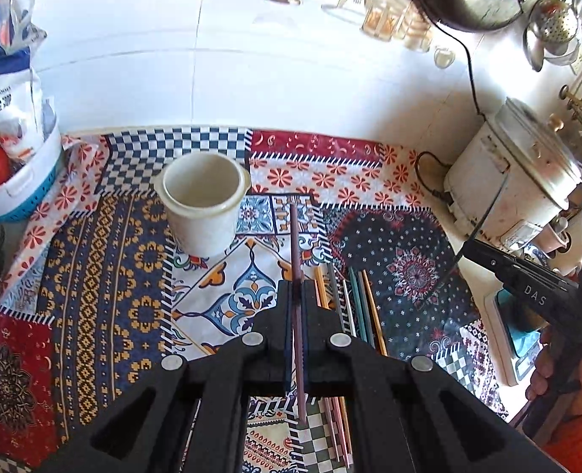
Q1. How far into the scene is point (451,333), counting from the camera (metres)? Round it. Answer in a sentence.
A1. Judging by eye, point (451,333) is 0.32 metres from the camera.

Q2. Is the patchwork tablecloth at (97,289) nearer to the point the photo was taken from than point (402,161)?
A2. yes

Q3. Can you see whether the white tiled wall at (212,55) or point (284,159) is farther from the camera? Answer in a sentence.
A3. Out of the white tiled wall at (212,55) and point (284,159), the one further from the camera is point (284,159).

Q4. What's the camera's distance to point (203,45) (metres)? Round it. Answer in a sentence.
A4. From the viewpoint of this photo, point (203,45) is 0.26 metres away.

Q5. How far apart, point to point, are point (451,333) and the patchwork tablecloth at (97,289) (metres)? Round it. Answer in a sentence.
A5. The distance from point (451,333) to the patchwork tablecloth at (97,289) is 0.47 metres.

